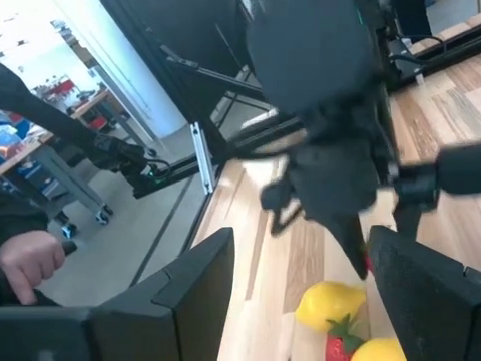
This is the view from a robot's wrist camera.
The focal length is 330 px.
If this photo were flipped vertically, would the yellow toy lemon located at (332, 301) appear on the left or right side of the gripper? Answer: right
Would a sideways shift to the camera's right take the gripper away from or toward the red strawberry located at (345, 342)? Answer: toward
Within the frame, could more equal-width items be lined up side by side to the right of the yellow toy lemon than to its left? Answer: no
